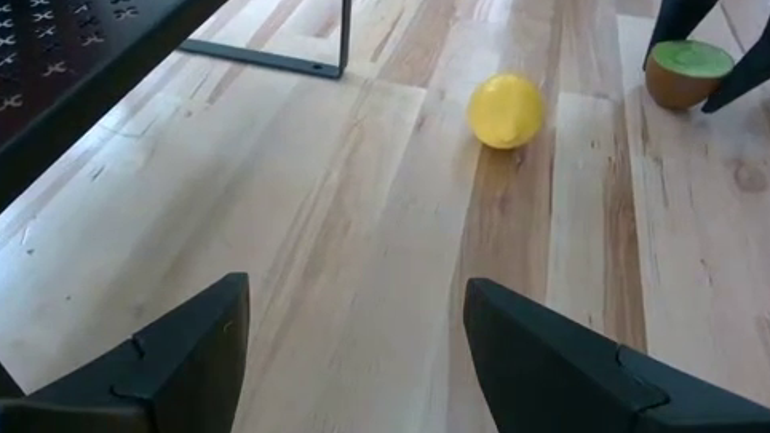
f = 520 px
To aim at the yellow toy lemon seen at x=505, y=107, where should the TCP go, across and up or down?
100 mm right, 14 mm up
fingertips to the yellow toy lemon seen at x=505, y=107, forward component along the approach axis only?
207 mm
